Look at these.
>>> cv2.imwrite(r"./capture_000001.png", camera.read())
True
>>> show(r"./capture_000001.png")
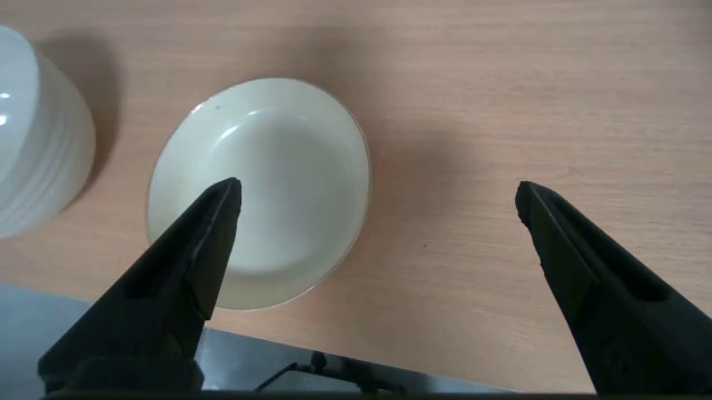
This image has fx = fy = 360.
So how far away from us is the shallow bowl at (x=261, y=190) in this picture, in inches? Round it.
about 9 inches
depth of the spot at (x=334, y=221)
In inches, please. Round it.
about 8 inches
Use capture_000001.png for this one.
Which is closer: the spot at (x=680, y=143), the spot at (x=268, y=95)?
the spot at (x=680, y=143)
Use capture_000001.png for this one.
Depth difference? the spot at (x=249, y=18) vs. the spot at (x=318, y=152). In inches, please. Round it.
about 2 inches
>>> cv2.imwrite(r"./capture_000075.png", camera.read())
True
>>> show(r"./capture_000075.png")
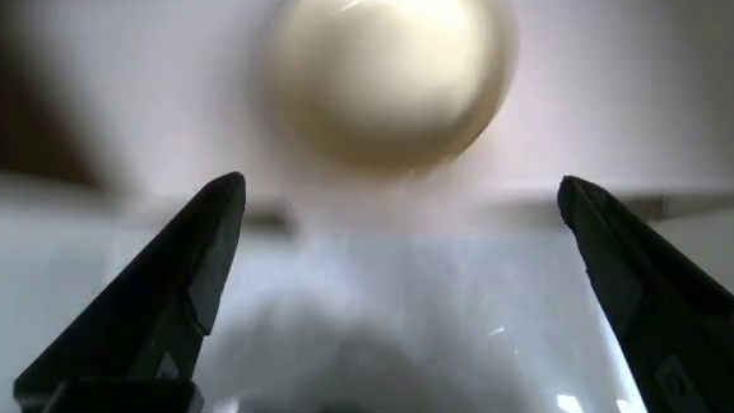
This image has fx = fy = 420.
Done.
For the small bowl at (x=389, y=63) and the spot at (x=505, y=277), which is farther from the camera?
the spot at (x=505, y=277)
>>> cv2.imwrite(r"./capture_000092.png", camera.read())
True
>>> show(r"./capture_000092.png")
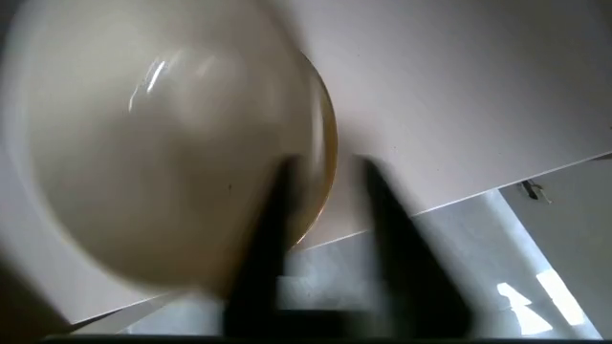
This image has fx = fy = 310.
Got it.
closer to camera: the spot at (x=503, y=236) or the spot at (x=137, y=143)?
the spot at (x=137, y=143)
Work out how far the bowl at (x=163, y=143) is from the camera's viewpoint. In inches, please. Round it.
about 7 inches
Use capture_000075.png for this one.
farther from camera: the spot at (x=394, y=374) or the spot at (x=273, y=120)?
the spot at (x=394, y=374)
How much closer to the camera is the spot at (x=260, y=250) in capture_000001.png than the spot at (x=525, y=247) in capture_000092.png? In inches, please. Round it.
11 inches
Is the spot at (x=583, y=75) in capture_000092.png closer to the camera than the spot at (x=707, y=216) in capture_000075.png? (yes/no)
yes
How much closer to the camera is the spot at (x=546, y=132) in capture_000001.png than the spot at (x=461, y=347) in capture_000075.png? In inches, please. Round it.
16 inches
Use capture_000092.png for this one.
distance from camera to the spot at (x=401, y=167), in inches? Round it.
about 7 inches
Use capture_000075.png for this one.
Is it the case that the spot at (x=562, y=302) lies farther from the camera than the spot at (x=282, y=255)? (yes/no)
no
